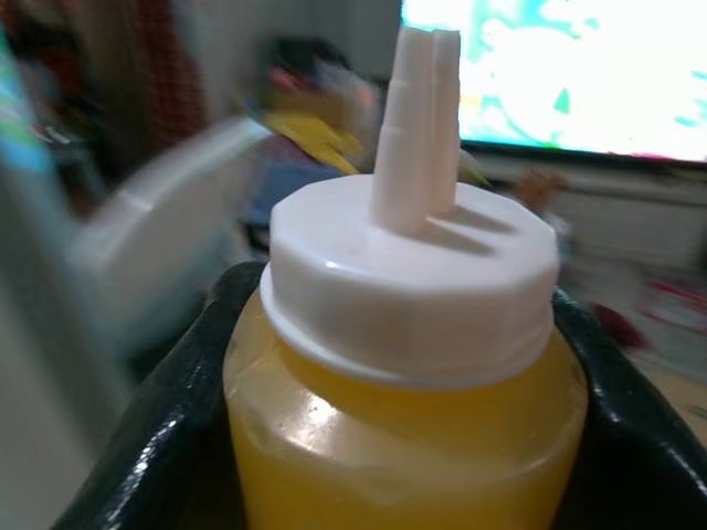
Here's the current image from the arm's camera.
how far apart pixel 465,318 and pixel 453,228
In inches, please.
0.5 in

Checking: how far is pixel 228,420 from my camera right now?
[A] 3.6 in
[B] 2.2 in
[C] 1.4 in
[B] 2.2 in

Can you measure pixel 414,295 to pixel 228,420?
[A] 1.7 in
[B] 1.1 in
[B] 1.1 in

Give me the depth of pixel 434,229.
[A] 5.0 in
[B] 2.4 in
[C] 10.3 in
[B] 2.4 in

